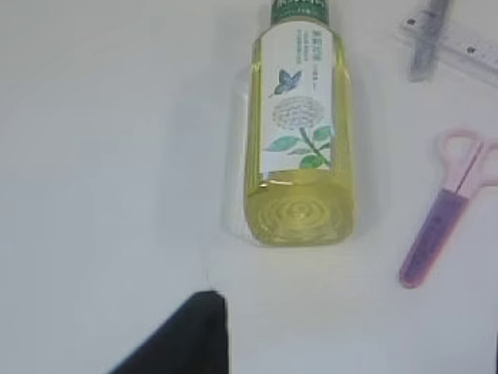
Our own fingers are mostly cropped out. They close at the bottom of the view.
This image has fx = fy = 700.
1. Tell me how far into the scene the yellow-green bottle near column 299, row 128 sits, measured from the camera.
38.4 cm
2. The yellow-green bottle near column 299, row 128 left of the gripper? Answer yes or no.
yes
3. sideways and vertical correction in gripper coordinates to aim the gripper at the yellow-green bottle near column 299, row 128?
left by 3.2 cm / down by 5.0 cm
